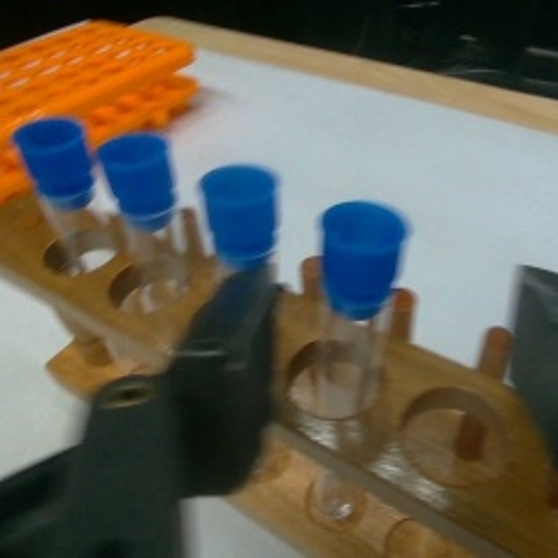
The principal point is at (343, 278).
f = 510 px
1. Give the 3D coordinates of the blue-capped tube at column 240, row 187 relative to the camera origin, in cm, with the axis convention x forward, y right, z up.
(10.6, -2.2, 1.9)
